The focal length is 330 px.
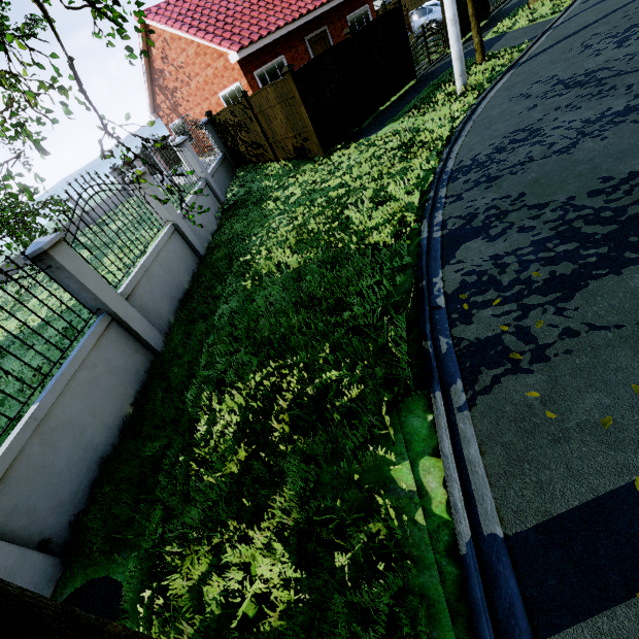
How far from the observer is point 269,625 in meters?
2.54

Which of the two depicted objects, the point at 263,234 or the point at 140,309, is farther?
the point at 263,234

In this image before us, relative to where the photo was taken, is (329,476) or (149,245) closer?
(329,476)

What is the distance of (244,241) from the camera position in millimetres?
8472

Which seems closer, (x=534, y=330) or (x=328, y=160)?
(x=534, y=330)

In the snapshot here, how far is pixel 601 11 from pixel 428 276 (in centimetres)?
1194

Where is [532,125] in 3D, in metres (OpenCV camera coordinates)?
(4.22, -3.85, 6.53)

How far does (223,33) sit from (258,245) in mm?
12118

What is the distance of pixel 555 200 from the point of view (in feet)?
15.2

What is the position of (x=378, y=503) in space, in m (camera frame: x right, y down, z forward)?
(0.51, 1.58, 2.85)

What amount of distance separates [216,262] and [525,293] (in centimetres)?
686

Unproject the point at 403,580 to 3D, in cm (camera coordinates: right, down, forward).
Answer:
(60, 186, 235)

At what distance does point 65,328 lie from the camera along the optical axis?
32.1ft

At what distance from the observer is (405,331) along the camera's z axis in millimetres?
4156

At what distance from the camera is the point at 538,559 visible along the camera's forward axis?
2.20m

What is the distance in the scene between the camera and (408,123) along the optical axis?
9.68 metres

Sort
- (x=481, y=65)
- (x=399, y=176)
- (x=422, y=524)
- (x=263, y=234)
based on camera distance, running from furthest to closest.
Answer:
(x=481, y=65), (x=263, y=234), (x=399, y=176), (x=422, y=524)

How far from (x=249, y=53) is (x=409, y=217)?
41.9 feet

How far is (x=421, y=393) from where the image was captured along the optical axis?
3.35 m

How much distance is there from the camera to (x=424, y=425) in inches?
126

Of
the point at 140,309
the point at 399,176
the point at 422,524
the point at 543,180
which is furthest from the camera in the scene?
the point at 399,176

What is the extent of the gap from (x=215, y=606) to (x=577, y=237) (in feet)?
17.4

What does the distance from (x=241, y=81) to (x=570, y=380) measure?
16.9 m
